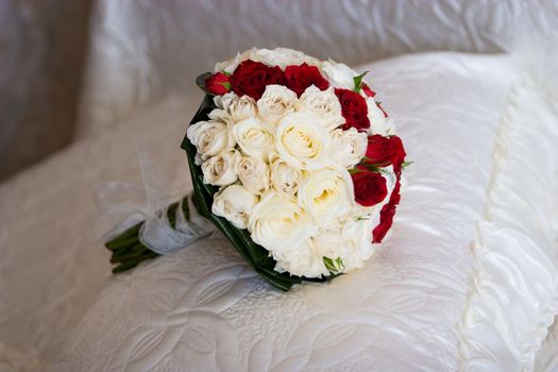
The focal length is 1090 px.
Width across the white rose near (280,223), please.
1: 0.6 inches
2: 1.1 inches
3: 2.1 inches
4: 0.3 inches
3: 2.1 inches
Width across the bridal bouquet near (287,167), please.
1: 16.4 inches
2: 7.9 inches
2: 7.9 inches
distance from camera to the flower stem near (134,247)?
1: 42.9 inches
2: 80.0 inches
1: 42.9 inches
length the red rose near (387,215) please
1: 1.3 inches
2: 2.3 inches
2: 2.3 inches
